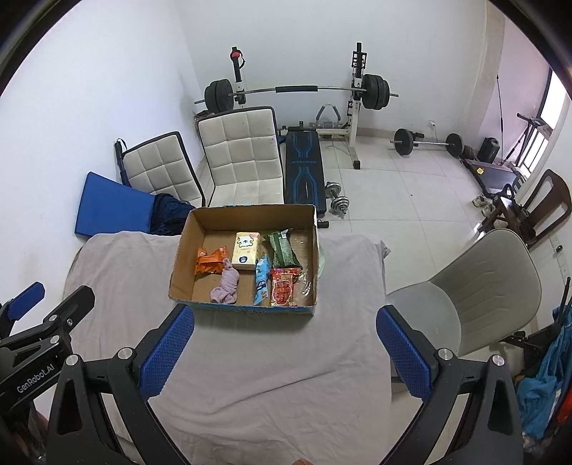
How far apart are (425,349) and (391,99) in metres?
2.35

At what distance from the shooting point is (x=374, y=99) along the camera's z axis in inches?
52.31

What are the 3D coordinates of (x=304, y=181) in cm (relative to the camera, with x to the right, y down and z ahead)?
(13.8, -42.9, 152.5)

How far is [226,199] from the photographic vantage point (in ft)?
3.71

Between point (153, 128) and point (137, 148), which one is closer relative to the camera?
point (137, 148)

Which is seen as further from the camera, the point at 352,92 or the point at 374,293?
the point at 352,92

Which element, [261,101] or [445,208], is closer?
[445,208]

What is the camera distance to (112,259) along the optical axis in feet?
2.00

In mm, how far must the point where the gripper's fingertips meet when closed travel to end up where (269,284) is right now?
420

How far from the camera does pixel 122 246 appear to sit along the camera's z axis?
2.078 feet

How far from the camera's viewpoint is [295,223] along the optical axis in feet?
1.93

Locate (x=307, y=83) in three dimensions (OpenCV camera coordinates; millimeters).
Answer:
(204, -1401, 1575)

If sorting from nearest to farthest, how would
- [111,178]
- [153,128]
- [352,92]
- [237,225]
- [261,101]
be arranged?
[237,225]
[111,178]
[153,128]
[352,92]
[261,101]

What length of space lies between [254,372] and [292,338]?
0.390ft

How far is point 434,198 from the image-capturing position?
1.56m

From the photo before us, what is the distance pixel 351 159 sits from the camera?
6.053ft

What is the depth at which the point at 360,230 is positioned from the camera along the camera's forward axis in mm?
1436

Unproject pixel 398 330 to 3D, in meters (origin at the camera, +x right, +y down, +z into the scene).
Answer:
(0.051, 0.040, 0.085)

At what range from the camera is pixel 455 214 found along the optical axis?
146.5 cm

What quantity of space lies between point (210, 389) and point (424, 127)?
273.5 cm

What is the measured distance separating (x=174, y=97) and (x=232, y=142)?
35.70 inches

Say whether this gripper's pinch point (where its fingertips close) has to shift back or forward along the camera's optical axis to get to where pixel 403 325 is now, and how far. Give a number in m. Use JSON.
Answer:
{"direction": "back", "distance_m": 0.043}

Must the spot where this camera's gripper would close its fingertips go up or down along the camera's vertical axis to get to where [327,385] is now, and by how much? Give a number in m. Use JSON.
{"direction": "down", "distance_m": 0.276}

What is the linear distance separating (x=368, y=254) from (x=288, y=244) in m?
0.22

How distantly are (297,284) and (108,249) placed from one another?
695 mm

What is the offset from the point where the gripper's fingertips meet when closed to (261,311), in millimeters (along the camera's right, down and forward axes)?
(-53, 116, 341)

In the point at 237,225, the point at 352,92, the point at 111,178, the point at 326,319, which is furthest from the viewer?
the point at 352,92
